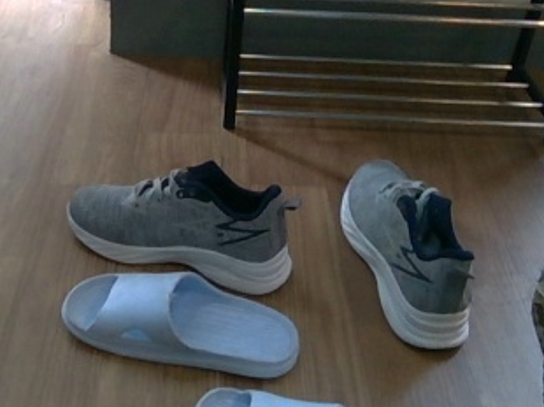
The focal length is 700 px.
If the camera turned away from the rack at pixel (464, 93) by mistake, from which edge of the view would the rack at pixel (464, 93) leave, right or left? right
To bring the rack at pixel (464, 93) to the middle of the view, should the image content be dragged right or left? left
